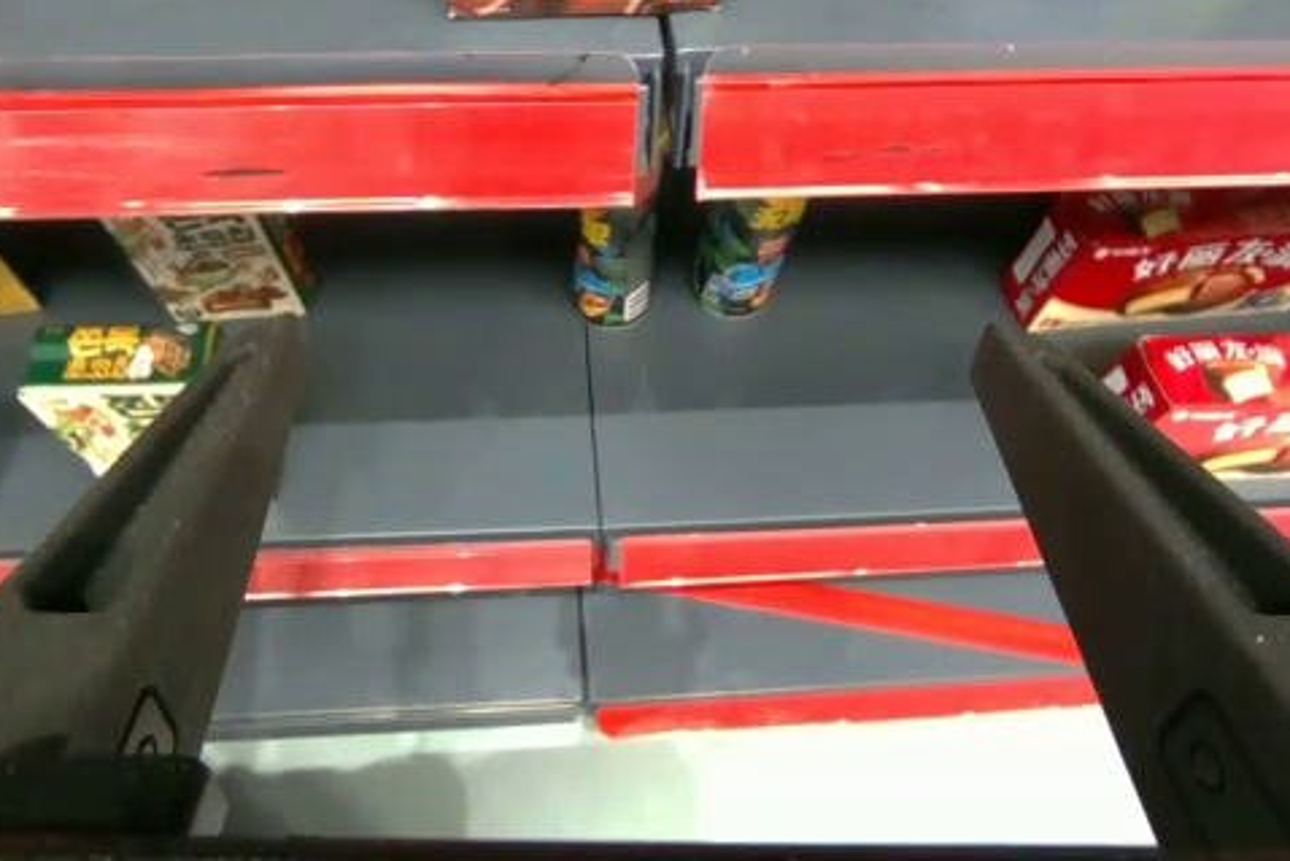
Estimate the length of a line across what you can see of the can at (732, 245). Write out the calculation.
Physical size ≈ 6.1 cm
Opposite edges: (704, 234), (782, 266)
Size in pixels = √((782 − 704)² + (266 − 234)²) = 84 px
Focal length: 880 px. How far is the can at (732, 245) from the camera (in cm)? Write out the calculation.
Depth = focal length × physical size / size in pixels = 880 × 6.1 / 84 = 63.9 cm
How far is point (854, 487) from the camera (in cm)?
61.4
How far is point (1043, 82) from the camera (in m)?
0.280
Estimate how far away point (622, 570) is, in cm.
62.0
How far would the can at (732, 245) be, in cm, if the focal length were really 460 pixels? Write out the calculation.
Depth = focal length × physical size / size in pixels = 460 × 6.1 / 84 = 33.4 cm
